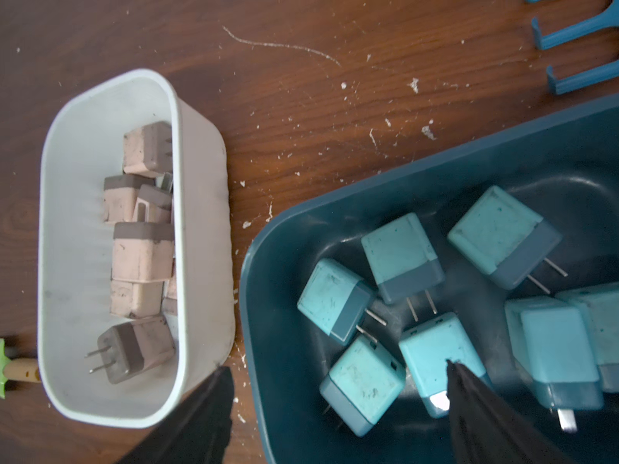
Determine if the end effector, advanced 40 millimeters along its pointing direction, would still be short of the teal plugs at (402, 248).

yes

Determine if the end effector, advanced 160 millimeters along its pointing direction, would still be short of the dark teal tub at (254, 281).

no

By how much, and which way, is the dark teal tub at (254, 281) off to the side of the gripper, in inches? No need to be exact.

left: 2 inches

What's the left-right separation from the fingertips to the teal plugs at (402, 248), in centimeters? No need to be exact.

right: 4 centimeters

